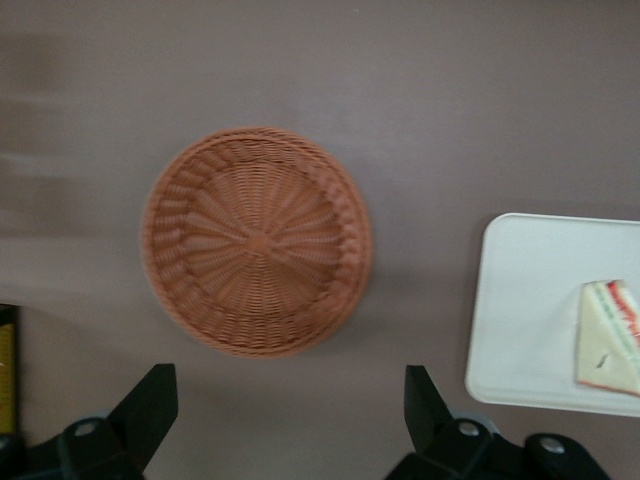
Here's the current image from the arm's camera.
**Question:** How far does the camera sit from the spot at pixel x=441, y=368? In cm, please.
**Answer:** I'd estimate 54.5 centimeters.

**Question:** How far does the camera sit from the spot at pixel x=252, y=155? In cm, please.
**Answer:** I'd estimate 49.8 centimeters.

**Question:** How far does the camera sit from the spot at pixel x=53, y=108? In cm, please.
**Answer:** I'd estimate 53.5 centimeters.

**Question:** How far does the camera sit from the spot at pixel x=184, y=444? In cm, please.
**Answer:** I'd estimate 59.1 centimeters.

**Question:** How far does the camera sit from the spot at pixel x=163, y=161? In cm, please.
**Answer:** I'd estimate 53.3 centimeters.

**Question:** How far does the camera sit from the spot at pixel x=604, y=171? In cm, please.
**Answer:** I'd estimate 49.6 centimeters.

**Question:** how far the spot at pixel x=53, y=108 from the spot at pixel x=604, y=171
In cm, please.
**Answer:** About 74.3 centimeters.

